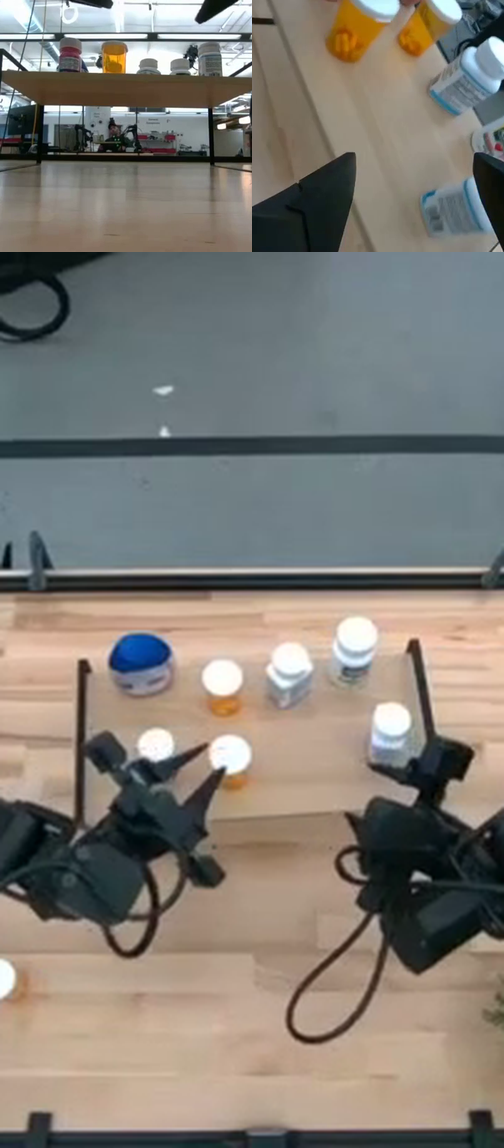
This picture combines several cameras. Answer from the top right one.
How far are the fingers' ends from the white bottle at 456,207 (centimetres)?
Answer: 8.1 centimeters
